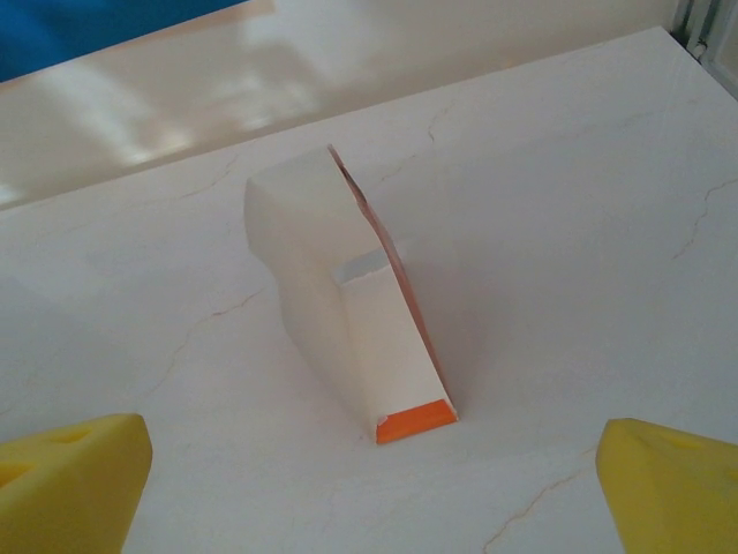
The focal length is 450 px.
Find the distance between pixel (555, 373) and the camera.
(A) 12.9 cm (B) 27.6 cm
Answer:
(B) 27.6 cm
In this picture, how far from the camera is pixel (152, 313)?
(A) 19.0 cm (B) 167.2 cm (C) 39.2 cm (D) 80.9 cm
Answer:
(C) 39.2 cm
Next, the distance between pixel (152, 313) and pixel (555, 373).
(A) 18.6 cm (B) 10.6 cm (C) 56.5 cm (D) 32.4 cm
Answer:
(D) 32.4 cm
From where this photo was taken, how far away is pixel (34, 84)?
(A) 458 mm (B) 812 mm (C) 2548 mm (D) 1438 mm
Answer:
(A) 458 mm
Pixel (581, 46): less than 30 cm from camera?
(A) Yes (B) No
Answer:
(B) No
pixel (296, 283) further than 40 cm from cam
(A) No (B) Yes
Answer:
(A) No
